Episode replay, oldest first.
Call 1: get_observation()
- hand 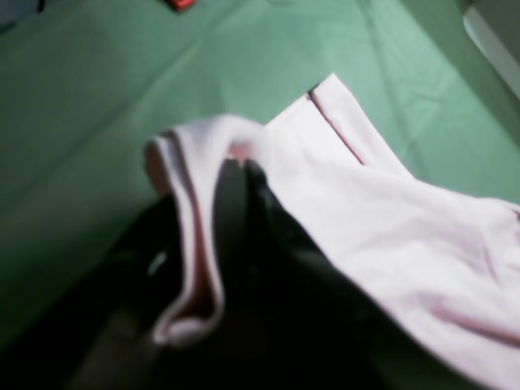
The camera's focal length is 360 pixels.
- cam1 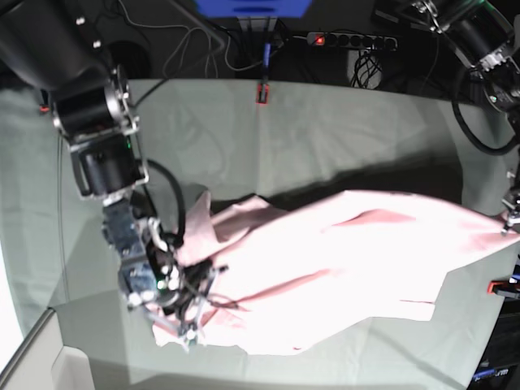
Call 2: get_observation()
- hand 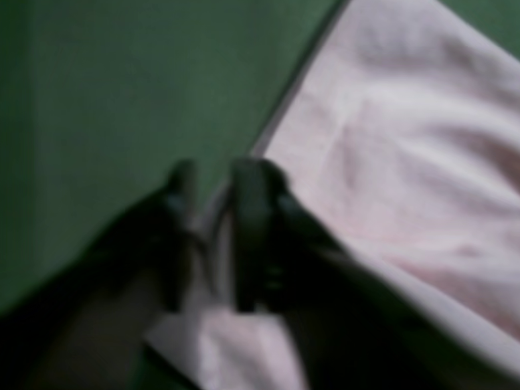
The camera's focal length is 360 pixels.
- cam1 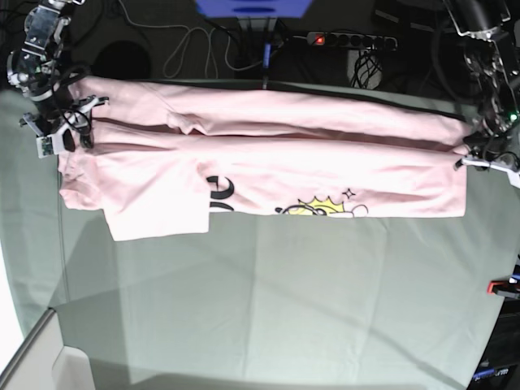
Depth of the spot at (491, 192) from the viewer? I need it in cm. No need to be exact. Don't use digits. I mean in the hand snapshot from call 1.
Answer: Forty-six centimetres
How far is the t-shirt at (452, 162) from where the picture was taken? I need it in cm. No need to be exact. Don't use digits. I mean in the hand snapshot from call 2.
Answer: Seventeen centimetres
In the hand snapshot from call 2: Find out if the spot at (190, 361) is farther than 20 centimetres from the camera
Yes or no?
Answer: No
